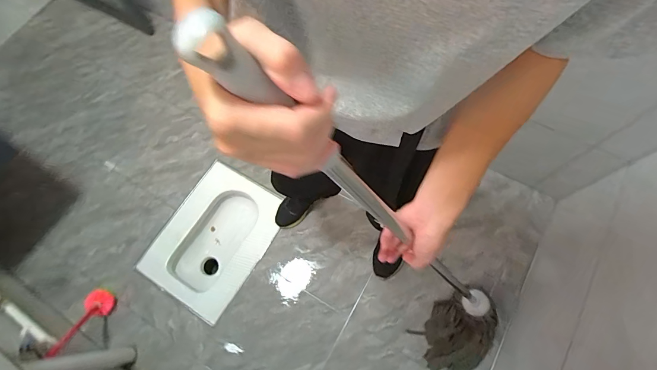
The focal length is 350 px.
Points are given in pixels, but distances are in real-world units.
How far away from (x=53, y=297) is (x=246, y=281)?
741 millimetres

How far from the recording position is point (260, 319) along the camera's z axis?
129.0 centimetres

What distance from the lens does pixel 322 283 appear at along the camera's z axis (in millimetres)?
1338

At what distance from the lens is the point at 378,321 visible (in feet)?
4.167

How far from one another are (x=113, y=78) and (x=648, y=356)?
6.947ft

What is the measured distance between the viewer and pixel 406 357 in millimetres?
1225

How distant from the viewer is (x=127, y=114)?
1.588 m

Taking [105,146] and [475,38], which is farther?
[105,146]

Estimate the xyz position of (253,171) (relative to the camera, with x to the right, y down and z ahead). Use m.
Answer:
(-0.328, -0.059, 1.491)

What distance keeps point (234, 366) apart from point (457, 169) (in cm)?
114.4

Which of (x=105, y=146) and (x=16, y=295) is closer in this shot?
(x=16, y=295)

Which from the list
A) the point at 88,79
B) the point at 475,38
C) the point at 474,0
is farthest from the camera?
the point at 88,79

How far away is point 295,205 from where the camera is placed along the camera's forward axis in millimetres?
1408

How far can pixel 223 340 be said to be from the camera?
50.05 inches

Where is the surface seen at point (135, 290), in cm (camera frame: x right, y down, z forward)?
(-75.7, 41.2, 134.1)

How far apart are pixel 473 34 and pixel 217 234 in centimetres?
145.2

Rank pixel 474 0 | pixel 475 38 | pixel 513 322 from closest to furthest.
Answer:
pixel 474 0 < pixel 475 38 < pixel 513 322

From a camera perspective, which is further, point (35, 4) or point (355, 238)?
point (35, 4)

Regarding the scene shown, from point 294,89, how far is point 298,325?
1221 mm

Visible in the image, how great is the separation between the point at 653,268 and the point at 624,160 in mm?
384

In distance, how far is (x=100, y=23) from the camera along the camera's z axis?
5.892 feet

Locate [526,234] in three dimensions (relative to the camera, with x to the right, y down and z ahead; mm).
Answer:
(756, 188, 1352)

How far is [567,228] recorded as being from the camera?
125.0 cm
